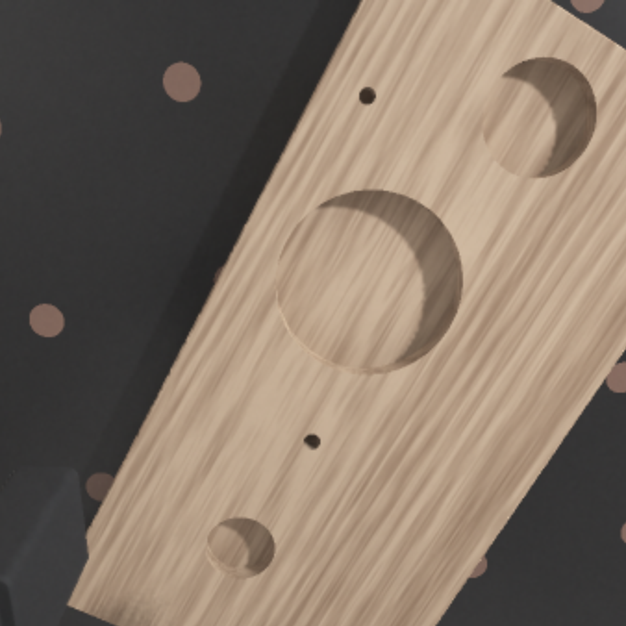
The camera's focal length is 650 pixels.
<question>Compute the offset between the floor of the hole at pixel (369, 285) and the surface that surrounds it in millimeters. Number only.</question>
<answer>6</answer>
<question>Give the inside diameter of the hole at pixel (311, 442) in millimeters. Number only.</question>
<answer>5</answer>
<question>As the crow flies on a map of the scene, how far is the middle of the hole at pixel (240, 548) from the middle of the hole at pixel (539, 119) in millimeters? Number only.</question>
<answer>142</answer>
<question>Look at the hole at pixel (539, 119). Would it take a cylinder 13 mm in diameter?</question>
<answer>yes</answer>
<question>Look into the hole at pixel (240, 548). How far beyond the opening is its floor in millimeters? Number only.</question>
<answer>5</answer>
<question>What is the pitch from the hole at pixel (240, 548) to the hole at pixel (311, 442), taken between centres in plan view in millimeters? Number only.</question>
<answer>39</answer>
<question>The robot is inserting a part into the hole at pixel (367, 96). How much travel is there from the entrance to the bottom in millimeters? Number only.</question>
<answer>6</answer>
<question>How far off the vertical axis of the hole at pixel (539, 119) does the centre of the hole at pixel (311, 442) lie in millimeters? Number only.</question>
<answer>103</answer>
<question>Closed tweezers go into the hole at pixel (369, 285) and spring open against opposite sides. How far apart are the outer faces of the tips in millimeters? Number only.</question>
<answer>49</answer>
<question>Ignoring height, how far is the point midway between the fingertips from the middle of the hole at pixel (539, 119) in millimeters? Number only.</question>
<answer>83</answer>
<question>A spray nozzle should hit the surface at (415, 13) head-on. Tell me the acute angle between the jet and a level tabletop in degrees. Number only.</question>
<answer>90</answer>
